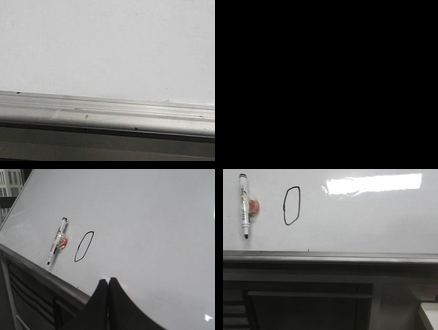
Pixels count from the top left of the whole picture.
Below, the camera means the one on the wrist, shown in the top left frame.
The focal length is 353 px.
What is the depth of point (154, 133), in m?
0.24
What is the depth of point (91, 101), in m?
0.24
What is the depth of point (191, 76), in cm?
23.9
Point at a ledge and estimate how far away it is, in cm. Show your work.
Location: (131, 117)
Opposite edges: (129, 129), (131, 100)
Size in the image = √((131 - 129)² + (129 - 100)²) = 29 px
Real size ≈ 2.0 cm
Distance from the camera = focal length × real size / size in the image = 353 × 2.0 / 29 = 24.3 cm
